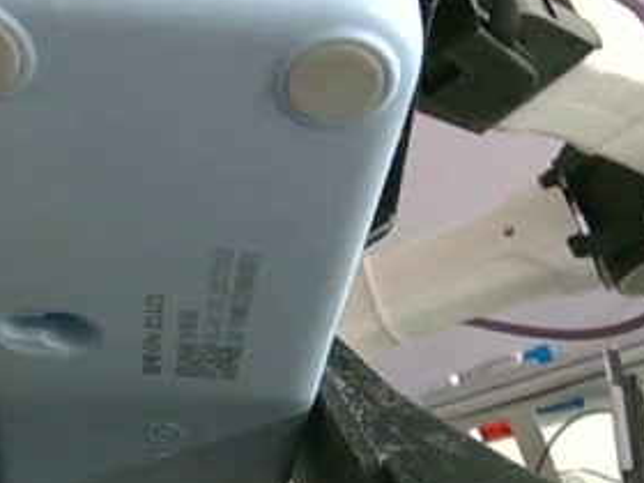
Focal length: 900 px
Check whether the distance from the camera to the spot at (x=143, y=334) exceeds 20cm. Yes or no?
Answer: No
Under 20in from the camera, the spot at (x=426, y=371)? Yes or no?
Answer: No
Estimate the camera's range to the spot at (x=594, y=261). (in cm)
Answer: Roughly 52.1cm
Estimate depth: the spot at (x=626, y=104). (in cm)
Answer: Roughly 39.9cm
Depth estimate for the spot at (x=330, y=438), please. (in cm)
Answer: Roughly 10.3cm
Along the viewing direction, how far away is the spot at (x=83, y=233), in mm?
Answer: Roughly 81mm
